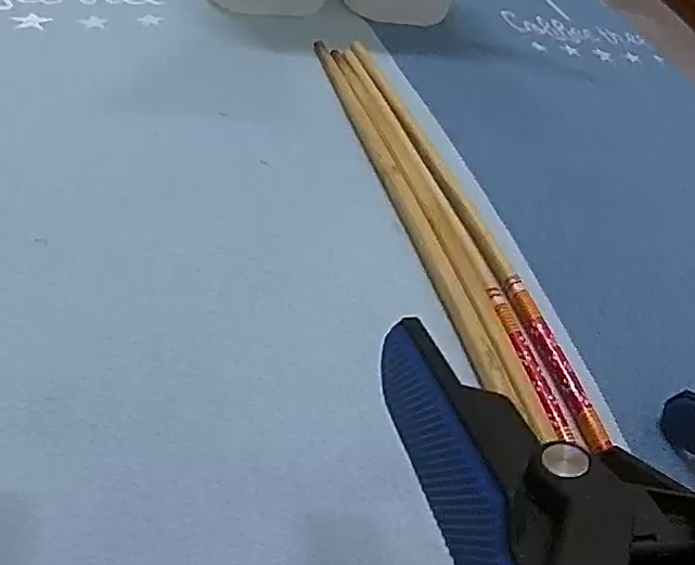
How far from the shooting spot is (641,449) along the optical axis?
0.194m

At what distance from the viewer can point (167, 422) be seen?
0.161m

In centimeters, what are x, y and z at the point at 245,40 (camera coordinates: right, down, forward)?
(-4.6, -11.3, 29.5)

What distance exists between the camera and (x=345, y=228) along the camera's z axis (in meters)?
0.226

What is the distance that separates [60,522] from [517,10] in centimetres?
39.9

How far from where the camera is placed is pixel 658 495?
0.090 m

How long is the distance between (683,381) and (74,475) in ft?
0.653

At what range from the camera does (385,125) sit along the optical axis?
0.877ft

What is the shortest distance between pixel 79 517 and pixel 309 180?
14.4 cm

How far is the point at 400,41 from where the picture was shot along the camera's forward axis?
333mm

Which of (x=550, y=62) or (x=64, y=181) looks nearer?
(x=64, y=181)

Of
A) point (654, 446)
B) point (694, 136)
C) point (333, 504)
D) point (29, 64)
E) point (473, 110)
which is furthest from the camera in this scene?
point (694, 136)

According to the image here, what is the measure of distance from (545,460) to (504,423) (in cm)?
1.1

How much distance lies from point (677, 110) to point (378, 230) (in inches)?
10.16

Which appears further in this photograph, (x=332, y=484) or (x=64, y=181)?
(x=64, y=181)

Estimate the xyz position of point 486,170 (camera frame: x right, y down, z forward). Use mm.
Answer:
(59, -44, 271)

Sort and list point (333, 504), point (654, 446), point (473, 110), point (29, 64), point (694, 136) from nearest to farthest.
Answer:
point (333, 504)
point (654, 446)
point (29, 64)
point (473, 110)
point (694, 136)

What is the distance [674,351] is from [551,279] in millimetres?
57

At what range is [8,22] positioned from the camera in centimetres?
26.0

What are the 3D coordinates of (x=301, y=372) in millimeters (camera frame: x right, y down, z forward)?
(-12, 25, 183)

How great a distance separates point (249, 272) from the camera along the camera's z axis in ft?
0.662

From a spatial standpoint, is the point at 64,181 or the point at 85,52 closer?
the point at 64,181

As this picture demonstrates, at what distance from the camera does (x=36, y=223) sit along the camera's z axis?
190mm
